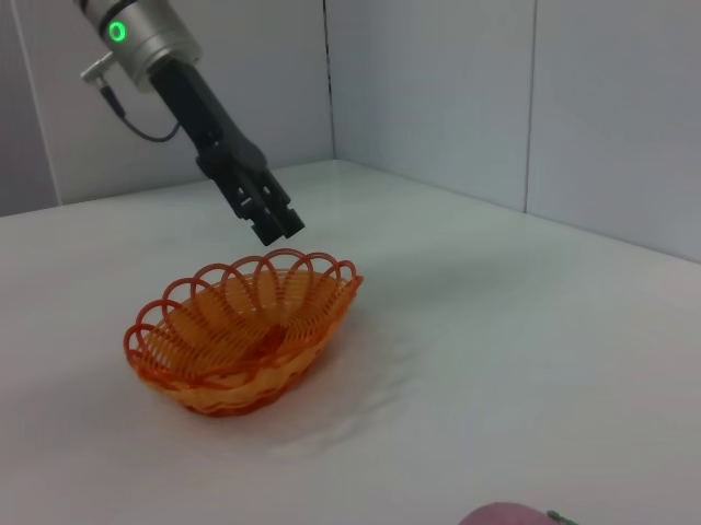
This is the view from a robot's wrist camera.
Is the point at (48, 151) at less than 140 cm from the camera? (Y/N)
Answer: Y
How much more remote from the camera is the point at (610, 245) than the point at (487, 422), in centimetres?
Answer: 24.4 cm
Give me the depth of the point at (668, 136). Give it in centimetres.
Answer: 54.5 cm
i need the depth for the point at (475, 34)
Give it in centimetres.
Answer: 71.2 cm
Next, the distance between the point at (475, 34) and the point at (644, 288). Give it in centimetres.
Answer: 34.6 cm
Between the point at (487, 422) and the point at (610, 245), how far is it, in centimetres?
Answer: 30.7 cm
